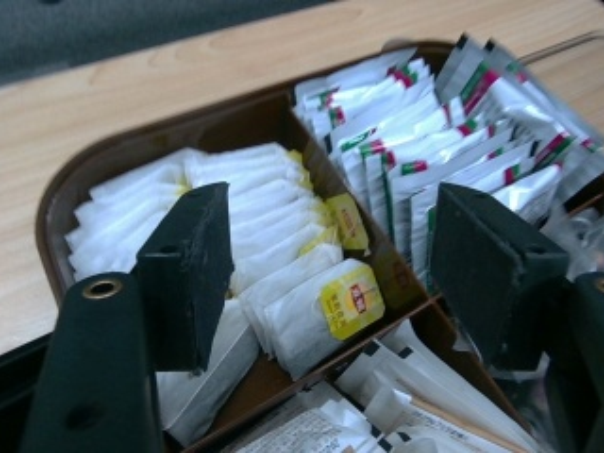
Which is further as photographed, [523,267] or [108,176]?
[108,176]

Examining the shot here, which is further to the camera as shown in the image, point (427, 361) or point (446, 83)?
point (446, 83)

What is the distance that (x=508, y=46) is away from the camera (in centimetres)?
35.3

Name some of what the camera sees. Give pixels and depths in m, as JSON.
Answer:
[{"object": "sachets", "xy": [431, 142], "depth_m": 0.203}, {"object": "tray", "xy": [59, 202], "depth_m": 0.167}]

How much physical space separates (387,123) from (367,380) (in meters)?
0.13

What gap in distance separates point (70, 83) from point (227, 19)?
1.20 metres

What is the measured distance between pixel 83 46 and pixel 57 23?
0.418 ft

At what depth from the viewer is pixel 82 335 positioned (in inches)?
2.49

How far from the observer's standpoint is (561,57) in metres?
0.35

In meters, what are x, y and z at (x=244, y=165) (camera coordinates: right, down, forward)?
(-0.029, -0.031, 0.206)

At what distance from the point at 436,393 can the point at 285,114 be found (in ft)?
0.49

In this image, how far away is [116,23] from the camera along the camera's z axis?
1.25 m

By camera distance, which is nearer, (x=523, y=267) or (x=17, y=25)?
(x=523, y=267)

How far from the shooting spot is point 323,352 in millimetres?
187

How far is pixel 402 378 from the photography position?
0.16 meters

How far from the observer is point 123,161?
18.9 cm

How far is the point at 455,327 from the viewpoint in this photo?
16.4 cm

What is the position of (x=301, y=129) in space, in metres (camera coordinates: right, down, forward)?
(0.000, -0.050, 0.212)
